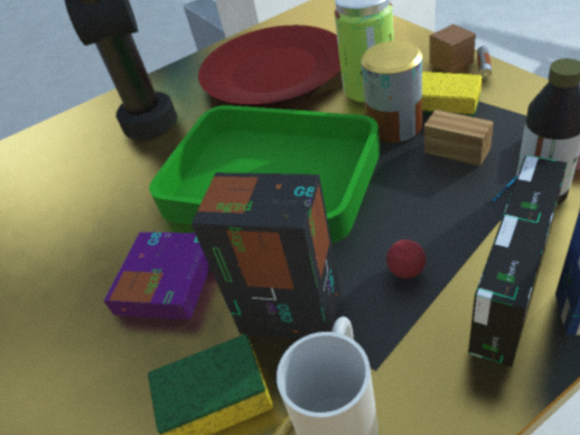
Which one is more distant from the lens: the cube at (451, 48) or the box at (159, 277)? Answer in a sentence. Between the cube at (451, 48) and the box at (159, 277), the object deeper in the scene is the cube.
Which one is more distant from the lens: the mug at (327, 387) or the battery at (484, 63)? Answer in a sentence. Between the mug at (327, 387) and the battery at (484, 63), the object deeper in the scene is the battery.
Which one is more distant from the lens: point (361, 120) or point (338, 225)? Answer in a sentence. Between point (361, 120) and point (338, 225), the object deeper in the scene is point (361, 120).
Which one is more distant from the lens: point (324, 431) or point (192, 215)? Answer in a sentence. Between point (324, 431) and point (192, 215), the object deeper in the scene is point (192, 215).
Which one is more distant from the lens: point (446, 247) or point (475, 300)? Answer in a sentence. Between point (446, 247) and point (475, 300), the object deeper in the scene is point (446, 247).
